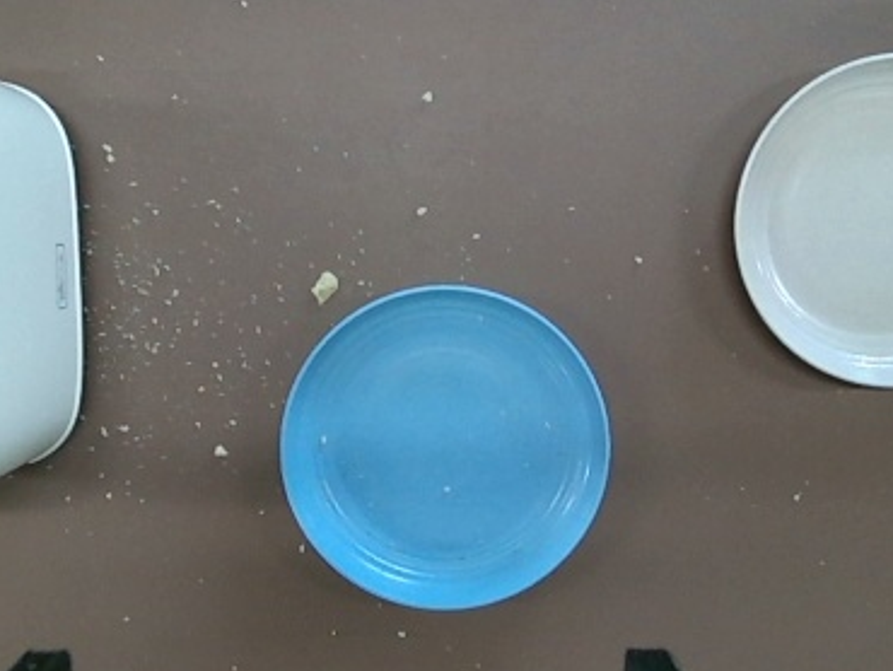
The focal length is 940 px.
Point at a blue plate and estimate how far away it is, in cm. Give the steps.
Pixel: (442, 440)
Opposite edges: (330, 562), (559, 333)
Size in the image = √((559 − 330)² + (562 − 333)²) = 324 px
Real size ≈ 19.7 cm
Depth = focal length × real size ÷ size in the image = 940 × 19.7 ÷ 324 = 57.2 cm
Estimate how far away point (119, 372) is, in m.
0.58
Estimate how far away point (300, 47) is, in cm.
56.9
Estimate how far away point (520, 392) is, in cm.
57.6
